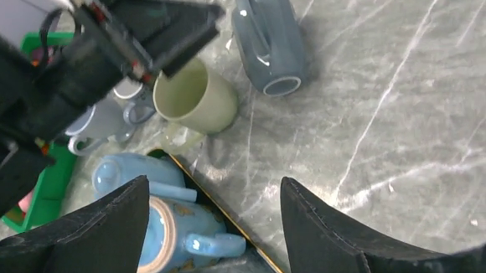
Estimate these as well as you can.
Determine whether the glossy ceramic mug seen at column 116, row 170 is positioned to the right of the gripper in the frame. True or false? False.
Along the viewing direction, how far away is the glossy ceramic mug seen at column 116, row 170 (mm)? It's roughly 397 millimeters from the lens.
